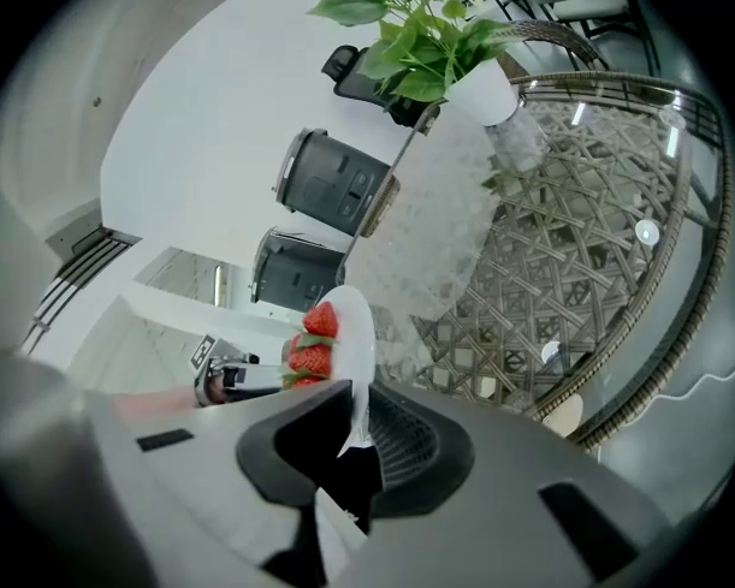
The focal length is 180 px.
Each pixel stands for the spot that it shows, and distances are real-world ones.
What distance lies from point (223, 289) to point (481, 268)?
5.58 m

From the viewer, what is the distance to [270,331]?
5.167 ft

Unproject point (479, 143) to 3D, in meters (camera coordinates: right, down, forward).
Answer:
(0.189, -0.253, 0.227)

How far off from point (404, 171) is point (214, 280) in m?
5.04

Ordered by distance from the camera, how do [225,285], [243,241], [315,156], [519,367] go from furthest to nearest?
1. [225,285]
2. [243,241]
3. [315,156]
4. [519,367]

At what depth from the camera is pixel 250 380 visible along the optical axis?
17.4 cm

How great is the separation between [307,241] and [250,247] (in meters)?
0.80

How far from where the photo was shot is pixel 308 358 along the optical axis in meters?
0.15

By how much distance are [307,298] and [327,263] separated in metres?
0.34

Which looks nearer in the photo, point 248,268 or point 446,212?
point 446,212

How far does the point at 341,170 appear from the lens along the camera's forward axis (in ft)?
3.34

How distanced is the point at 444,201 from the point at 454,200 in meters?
0.02

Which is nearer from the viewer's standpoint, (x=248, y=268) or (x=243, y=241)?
(x=243, y=241)

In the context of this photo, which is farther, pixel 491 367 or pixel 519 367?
pixel 491 367

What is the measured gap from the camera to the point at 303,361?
0.15 metres

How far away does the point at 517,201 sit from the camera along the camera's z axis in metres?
0.17

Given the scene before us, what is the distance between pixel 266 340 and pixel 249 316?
28.6cm

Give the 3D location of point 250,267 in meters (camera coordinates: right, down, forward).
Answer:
(-1.410, -0.325, 1.961)

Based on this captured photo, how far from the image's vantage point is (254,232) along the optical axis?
1.70 m

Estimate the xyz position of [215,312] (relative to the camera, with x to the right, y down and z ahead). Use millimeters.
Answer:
(-1414, 165, 1395)

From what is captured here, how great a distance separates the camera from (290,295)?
1.44 metres

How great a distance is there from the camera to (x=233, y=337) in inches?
57.29

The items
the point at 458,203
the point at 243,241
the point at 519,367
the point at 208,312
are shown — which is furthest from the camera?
the point at 243,241
